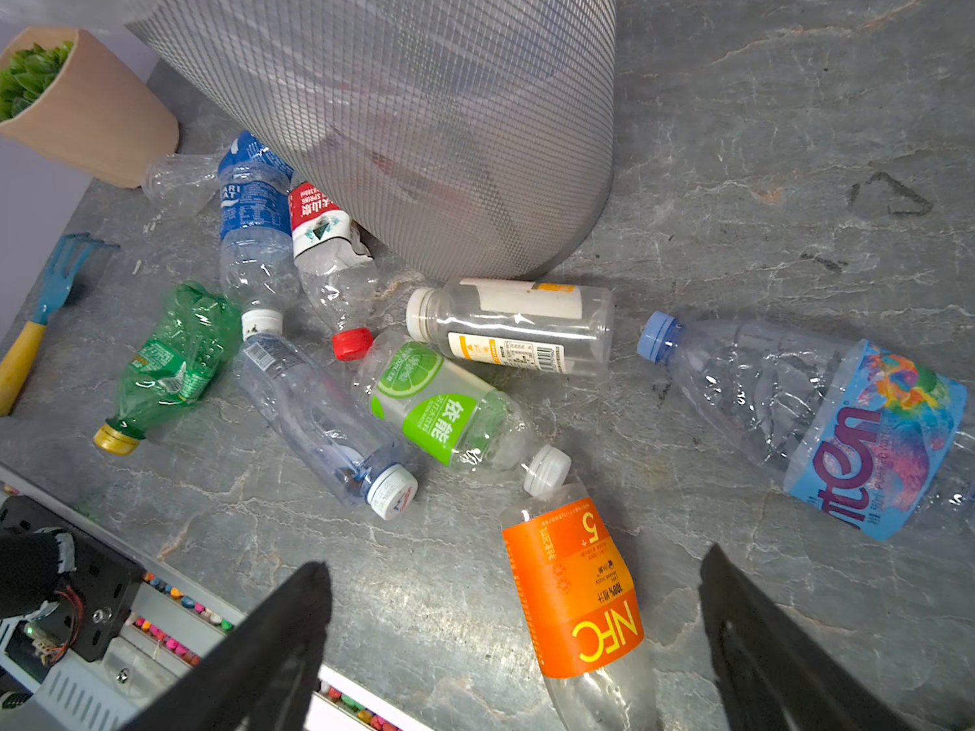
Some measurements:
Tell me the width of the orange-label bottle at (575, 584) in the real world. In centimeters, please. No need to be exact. approximately 6 cm
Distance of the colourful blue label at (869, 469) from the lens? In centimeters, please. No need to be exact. approximately 23 cm
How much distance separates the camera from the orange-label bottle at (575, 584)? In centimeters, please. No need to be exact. approximately 24 cm
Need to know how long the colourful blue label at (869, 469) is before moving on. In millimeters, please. approximately 87 mm
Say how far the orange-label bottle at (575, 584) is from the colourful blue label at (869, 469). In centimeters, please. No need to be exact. approximately 16 cm
